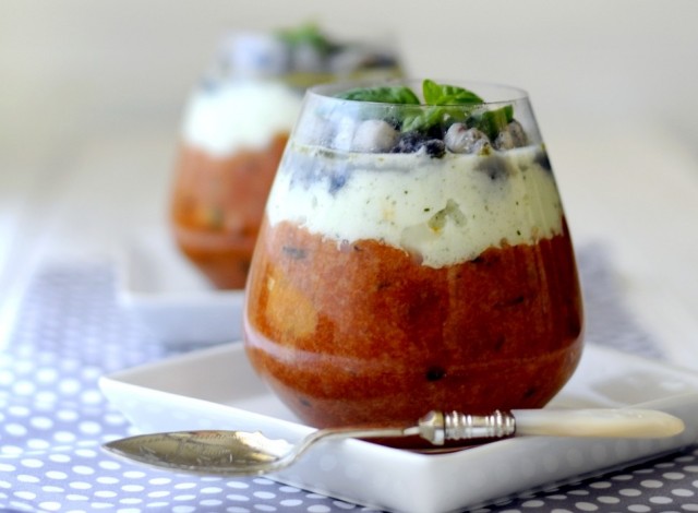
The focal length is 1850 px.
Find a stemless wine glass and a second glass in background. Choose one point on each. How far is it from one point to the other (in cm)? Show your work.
Stemless wine glass: pixel (414, 258), depth ≈ 50.4 cm
Second glass in background: pixel (251, 136), depth ≈ 74.3 cm
Gap in the image plane ≈ 7.5 cm
Depth gap = 74.3 − 50.4 = 23.9 cm
Distance = √(gap in the image plane² + depth gap²) = √(7.5² + 23.9²) = 25.0 cm
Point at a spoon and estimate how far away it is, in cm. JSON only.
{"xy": [426, 427], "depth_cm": 48.4}
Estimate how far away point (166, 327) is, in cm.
67.8
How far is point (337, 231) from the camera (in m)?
0.511
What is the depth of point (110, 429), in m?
0.579
